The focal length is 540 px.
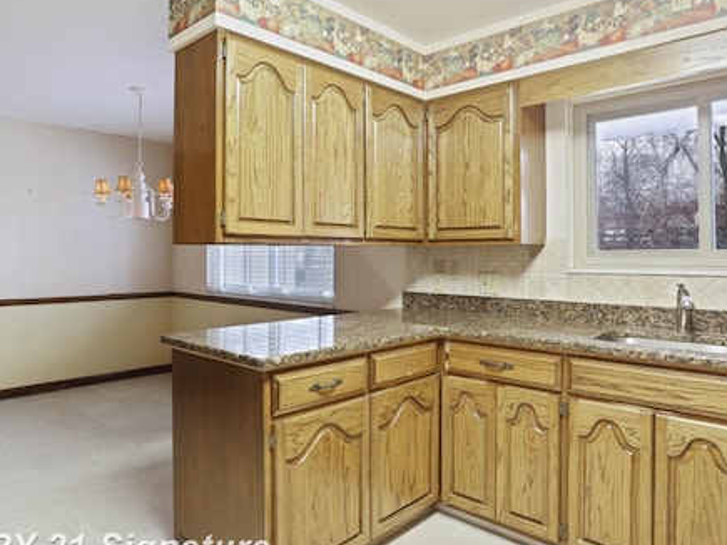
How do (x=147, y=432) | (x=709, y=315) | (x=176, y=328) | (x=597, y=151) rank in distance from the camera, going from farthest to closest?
(x=176, y=328) > (x=147, y=432) > (x=597, y=151) > (x=709, y=315)

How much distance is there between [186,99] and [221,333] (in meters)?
1.01

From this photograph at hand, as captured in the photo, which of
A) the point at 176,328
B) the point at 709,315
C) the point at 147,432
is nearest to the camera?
the point at 709,315

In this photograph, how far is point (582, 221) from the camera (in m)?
2.85

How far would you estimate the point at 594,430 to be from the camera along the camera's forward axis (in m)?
2.12

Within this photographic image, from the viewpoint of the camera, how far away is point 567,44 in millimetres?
2532

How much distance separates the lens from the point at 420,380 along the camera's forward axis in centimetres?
247

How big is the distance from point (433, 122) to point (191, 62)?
54.8 inches

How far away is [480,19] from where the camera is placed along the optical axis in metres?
2.71

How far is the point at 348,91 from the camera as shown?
2.60 m

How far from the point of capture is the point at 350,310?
3.67m

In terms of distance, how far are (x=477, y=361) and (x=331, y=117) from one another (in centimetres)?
131

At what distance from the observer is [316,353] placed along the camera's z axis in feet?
6.48

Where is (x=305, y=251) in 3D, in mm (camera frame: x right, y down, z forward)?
(-469, -170, 4280)

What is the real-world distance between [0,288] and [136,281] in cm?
126

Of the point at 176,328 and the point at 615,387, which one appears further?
the point at 176,328

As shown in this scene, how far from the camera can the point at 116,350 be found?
5.35 meters

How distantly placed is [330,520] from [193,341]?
0.86 meters

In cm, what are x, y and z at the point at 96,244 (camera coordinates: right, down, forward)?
(-263, -27, 520)

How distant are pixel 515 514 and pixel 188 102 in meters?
2.22

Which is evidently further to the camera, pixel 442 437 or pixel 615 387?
pixel 442 437

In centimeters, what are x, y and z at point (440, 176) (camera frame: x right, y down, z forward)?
(43, -54, 301)

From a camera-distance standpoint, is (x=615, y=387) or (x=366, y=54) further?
(x=366, y=54)
